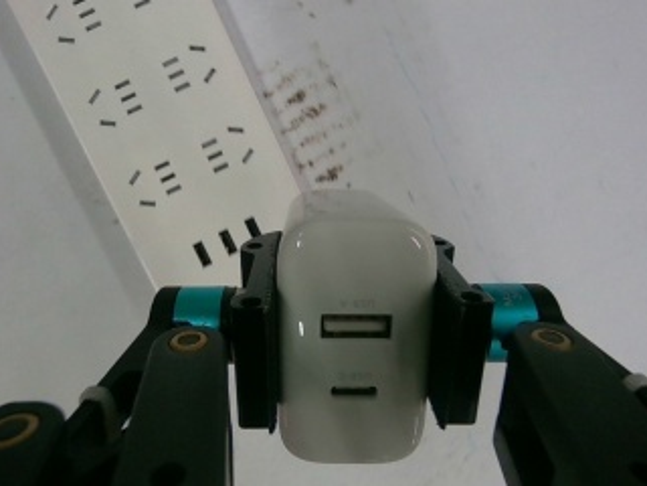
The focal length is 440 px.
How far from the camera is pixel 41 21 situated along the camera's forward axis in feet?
0.635

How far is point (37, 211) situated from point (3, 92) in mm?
65

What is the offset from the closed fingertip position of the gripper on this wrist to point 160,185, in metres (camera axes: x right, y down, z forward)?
(-0.080, -0.034, 0.095)

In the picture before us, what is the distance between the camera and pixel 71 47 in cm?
19.6

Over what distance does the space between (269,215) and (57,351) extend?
146 millimetres

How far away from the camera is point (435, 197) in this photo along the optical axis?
0.832ft

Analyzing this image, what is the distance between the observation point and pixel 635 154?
0.871 feet

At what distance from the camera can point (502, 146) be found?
25.5 cm

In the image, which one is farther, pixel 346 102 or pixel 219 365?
pixel 346 102

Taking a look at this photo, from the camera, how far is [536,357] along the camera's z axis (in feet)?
0.226

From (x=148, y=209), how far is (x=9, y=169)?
3.50 inches

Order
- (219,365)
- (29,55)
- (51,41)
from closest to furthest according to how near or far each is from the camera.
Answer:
(219,365), (51,41), (29,55)

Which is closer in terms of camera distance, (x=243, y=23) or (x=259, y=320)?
(x=259, y=320)

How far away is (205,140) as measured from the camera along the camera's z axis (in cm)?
20.8

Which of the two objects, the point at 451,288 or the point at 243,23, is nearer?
the point at 451,288

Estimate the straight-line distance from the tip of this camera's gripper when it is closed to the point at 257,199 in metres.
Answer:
0.110

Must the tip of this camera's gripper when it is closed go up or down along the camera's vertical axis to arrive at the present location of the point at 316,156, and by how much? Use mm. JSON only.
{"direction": "up", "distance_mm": 54}

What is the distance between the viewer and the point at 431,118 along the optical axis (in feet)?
0.817

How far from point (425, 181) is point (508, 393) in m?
0.189

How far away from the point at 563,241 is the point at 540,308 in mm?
203

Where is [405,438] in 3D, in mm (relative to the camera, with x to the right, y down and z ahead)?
(17, 41, 93)

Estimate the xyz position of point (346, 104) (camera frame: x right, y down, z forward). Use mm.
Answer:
(12, -76, 242)

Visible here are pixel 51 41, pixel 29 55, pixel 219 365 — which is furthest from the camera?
pixel 29 55

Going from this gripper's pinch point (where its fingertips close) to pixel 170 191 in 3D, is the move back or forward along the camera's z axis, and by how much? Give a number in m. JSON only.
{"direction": "forward", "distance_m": 0.095}

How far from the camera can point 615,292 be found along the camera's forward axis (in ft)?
0.894

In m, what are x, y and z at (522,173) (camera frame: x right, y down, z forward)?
(0.114, -0.040, 0.258)

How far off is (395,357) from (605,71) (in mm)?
254
